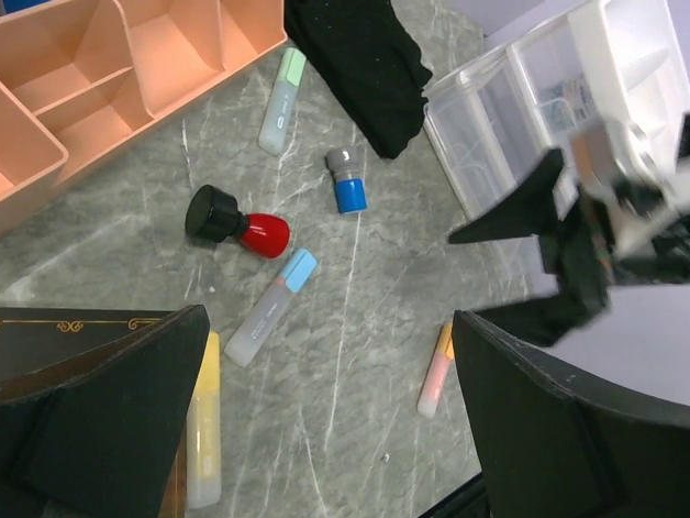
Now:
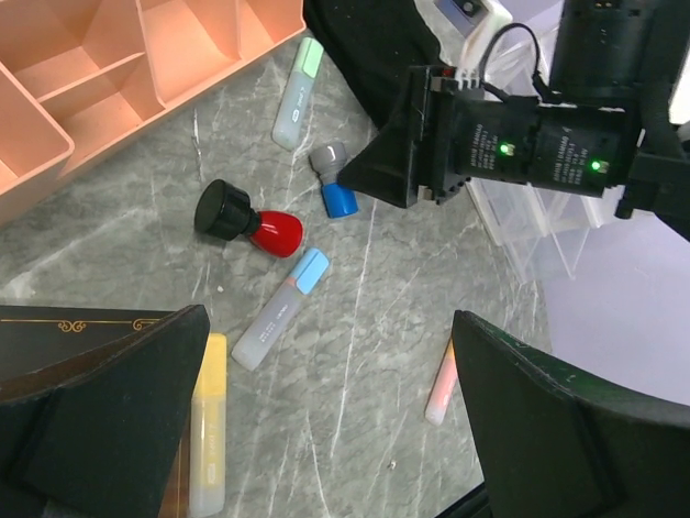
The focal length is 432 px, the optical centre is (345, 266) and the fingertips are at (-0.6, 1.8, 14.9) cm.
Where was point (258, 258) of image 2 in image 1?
[247, 259]
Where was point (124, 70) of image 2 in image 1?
[114, 84]
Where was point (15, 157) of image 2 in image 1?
[12, 167]
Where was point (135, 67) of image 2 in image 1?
[124, 81]
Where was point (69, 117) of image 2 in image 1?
[63, 129]
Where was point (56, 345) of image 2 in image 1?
[55, 345]
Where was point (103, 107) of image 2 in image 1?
[95, 119]
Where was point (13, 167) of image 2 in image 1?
[10, 176]
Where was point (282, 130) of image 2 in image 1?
[268, 136]
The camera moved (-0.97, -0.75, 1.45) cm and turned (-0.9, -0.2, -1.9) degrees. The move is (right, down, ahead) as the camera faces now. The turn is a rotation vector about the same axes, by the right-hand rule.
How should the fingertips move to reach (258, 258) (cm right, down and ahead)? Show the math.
Match in image 1: (247, 259)
Lens distortion: small
Without the rotation = (247, 259) rotated by (0.9, 0.2, 1.9) degrees = (249, 249)
Shift in x = 249 - 258 = -9 px, too small to triangulate
Estimated depth ≈ 34.7 cm
Right of the camera = (x - centre x) × depth / focal length = (258 - 345) × 34.7 / 432 = -7.0 cm
Down from the camera = (y - centre y) × depth / focal length = (258 - 266) × 34.7 / 432 = -0.6 cm
From the fingertips = (right, down, depth) - fingertips = (-7.0, -0.6, 34.7) - (-0.6, 1.8, 14.9) = (-6.4, -2.4, 19.8) cm
Between the fingers? no
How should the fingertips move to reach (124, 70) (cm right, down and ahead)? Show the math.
Match in image 1: (114, 84)
Lens distortion: small
Without the rotation = (114, 84) rotated by (0.9, 0.2, 1.9) degrees = (121, 69)
Shift in x = 121 - 124 = -3 px, too small to triangulate
Estimated depth ≈ 24.5 cm
Right of the camera ≈ -12.7 cm
Down from the camera ≈ -11.3 cm
From the fingertips = (right, down, depth) - fingertips = (-12.7, -11.3, 24.5) - (-0.6, 1.8, 14.9) = (-12.1, -13.1, 9.6) cm
Between the fingers? no
